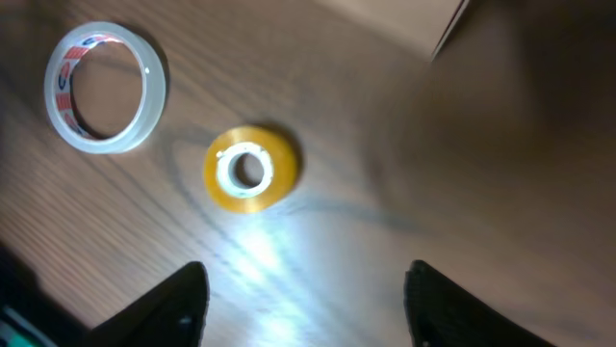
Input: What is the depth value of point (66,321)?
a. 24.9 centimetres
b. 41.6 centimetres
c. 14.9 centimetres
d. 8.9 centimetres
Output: a
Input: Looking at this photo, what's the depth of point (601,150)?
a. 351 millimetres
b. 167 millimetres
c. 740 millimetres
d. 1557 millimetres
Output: b
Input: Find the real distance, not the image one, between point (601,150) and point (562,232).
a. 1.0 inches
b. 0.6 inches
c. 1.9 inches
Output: c
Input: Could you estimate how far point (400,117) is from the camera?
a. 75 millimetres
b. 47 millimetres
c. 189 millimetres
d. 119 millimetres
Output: c
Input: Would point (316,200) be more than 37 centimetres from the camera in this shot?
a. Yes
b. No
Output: b
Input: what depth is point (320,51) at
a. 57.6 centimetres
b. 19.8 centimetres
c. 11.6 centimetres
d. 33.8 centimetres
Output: b
